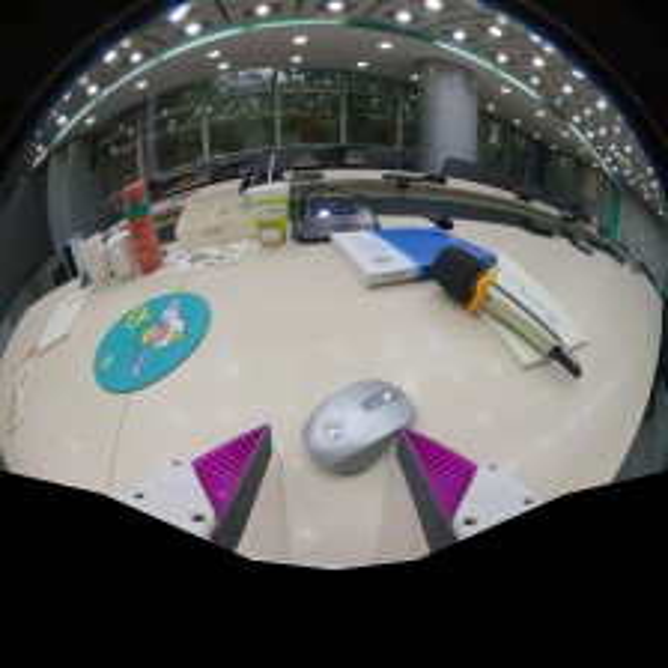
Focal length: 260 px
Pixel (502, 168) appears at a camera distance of 439 cm.
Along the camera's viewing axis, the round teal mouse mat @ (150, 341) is 30 cm out.
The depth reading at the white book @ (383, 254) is 43 cm.
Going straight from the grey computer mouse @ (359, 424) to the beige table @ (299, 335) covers 15 cm.
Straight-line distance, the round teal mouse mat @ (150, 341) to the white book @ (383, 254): 39 cm.
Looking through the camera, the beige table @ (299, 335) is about 31 cm away.
